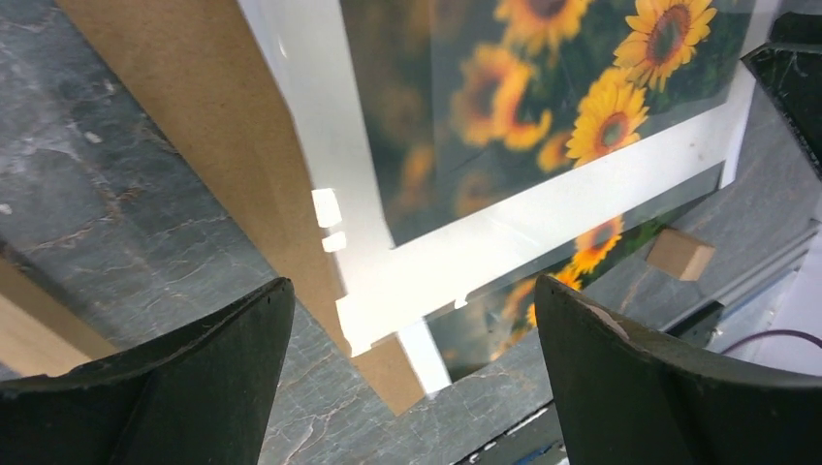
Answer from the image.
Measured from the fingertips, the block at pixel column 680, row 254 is 10 in away.
